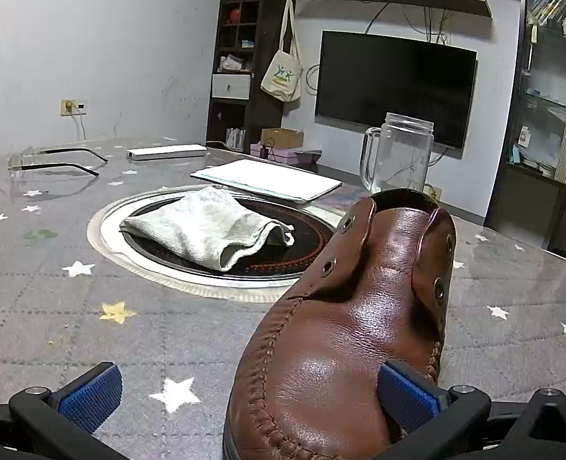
Please report the distance between the lens and the point at x=554, y=204.
76.3 inches
What is the direct line distance between the point at x=540, y=219 and the point at x=554, y=204?
5.1 inches
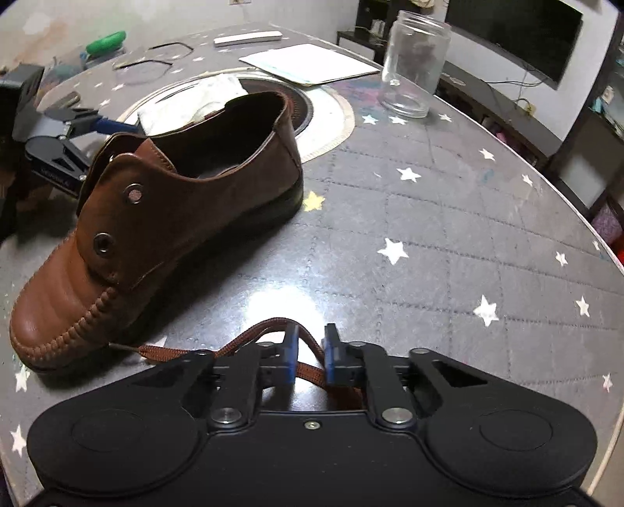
Please report the distance between the lens and the point at x=449, y=218.
9.9 inches
What is the direct line distance between the point at x=500, y=335 and the point at x=467, y=43?
99.8 inches
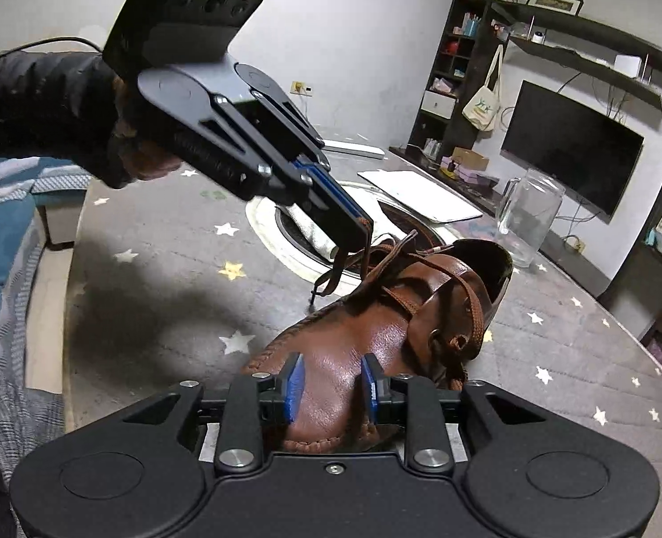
Please report the distance between the lens and the point at x=67, y=248.
44.9 inches
What is the direct line distance between the point at x=305, y=350 and the point at x=533, y=74?
111.7 inches
